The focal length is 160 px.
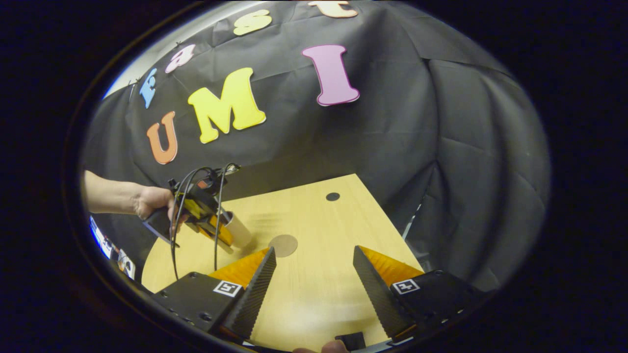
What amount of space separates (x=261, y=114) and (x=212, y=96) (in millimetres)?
297

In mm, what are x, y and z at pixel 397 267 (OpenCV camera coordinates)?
(63, 75, 91)

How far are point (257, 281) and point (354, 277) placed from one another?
1.094 feet

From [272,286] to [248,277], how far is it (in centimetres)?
35.8

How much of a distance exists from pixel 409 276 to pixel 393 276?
0.01m

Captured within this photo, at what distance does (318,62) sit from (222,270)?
2.329 ft

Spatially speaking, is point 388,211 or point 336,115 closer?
point 336,115

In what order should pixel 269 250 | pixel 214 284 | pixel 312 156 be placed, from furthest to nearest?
pixel 312 156, pixel 269 250, pixel 214 284

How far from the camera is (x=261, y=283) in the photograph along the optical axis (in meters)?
0.09

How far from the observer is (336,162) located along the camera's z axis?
2.359 feet

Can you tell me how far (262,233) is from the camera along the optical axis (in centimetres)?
54.2

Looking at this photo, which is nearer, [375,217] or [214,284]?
[214,284]

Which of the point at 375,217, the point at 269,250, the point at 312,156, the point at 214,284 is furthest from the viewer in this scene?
the point at 312,156

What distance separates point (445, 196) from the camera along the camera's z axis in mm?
620

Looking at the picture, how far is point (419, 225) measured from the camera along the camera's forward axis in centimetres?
87.5

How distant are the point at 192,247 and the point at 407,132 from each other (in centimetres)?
113.9

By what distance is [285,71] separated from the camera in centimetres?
49.6

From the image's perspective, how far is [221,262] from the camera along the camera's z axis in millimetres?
420

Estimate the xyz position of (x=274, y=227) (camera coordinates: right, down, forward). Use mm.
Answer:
(-153, 202, 561)

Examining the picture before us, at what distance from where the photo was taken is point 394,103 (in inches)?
21.48

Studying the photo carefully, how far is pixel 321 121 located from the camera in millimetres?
609

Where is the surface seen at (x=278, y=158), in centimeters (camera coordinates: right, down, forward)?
(-16.3, -11.2, 69.6)
